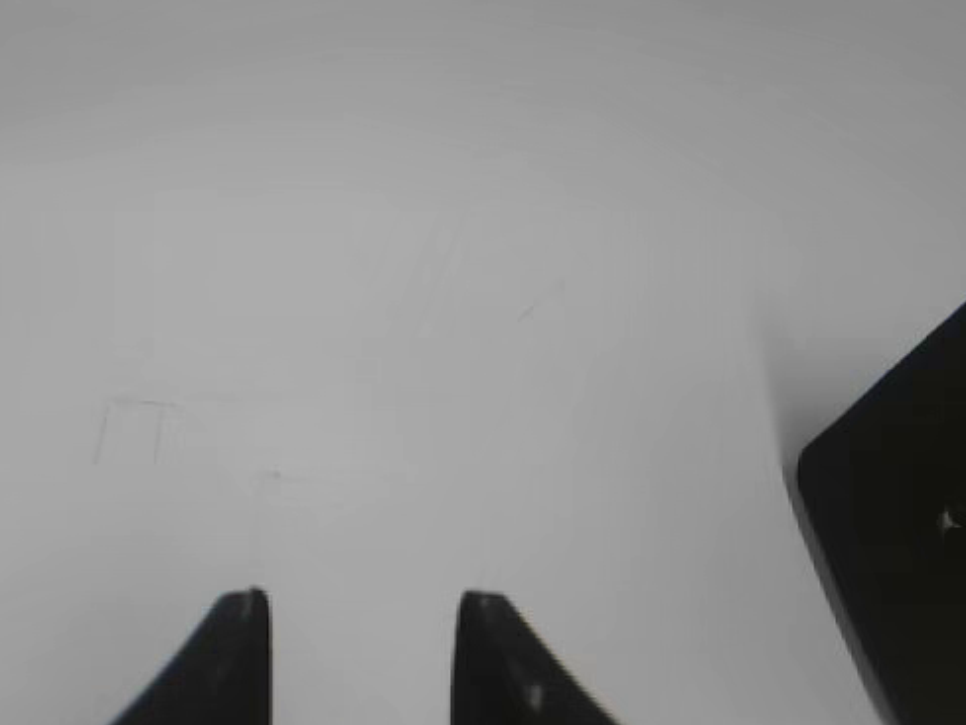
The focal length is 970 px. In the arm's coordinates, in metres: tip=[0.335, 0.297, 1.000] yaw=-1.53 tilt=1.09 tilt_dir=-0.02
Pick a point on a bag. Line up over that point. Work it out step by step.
Bag: at (905, 554)
Going straight down, the gripper lands: below the image
Offset right in the image ≈ 0.203 m
Offset up in the image ≈ 0.128 m
Image right, in the arm's axes = (cos(yaw), sin(yaw)) = (cos(-1.53), sin(-1.53)) = (0.041, -0.999)
Image up, in the arm's axes = (-sin(yaw), cos(yaw)) = (0.999, 0.041)
Move = offset right × image right + offset up × image up = 0.203 × (0.041, -0.999) + 0.128 × (0.999, 0.041) = (0.136, -0.198) m
Target = tip + move = (0.335, 0.297) + (0.136, -0.198) = (0.471, 0.099) m
Length of the move = √(0.136² + (-0.198)²) = 0.240 m
Lined up before the move (within 0.02 m)? 0.240 ≥ 0.02, so no
